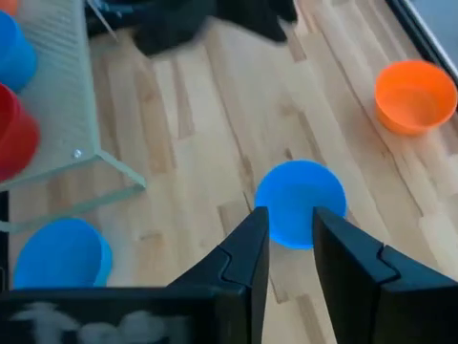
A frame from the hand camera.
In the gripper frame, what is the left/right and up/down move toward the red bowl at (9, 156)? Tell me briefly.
Shift 281 mm to the left and 43 mm down.
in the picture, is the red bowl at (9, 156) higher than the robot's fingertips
Yes.
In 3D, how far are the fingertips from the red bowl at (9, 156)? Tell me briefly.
354 mm.
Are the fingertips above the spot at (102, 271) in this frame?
Yes.
